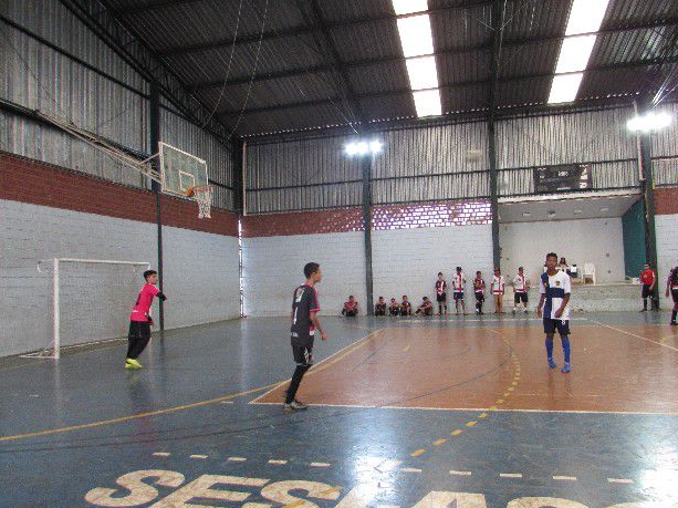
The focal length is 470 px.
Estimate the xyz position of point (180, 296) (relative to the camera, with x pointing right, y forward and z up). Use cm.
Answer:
(-668, 1987, -178)

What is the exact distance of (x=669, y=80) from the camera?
20.1m

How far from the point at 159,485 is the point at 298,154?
2231 cm

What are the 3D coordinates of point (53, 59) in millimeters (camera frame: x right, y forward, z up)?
(-8872, 14741, 6051)

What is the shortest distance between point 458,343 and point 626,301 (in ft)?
46.7

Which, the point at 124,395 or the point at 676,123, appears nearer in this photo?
the point at 124,395

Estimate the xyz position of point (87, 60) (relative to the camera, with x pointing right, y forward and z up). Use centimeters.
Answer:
(-856, 1615, 660)

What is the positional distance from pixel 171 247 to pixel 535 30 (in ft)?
54.3

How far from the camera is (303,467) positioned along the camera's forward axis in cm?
428

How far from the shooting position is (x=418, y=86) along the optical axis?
68.8 ft

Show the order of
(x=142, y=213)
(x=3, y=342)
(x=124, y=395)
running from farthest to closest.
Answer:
(x=142, y=213) > (x=3, y=342) > (x=124, y=395)

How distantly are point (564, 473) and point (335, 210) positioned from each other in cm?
2110

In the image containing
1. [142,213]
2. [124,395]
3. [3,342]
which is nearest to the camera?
[124,395]

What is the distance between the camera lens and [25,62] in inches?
542

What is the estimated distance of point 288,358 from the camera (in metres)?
10.7

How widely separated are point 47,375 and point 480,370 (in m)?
8.48

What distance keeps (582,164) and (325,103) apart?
12521 mm

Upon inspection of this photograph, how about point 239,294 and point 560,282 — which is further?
point 239,294

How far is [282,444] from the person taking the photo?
4.93 metres

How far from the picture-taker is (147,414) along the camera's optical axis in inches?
247

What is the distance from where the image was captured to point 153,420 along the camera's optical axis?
5.99 m

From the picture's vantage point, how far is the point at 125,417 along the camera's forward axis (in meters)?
6.13

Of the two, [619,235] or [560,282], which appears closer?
[560,282]
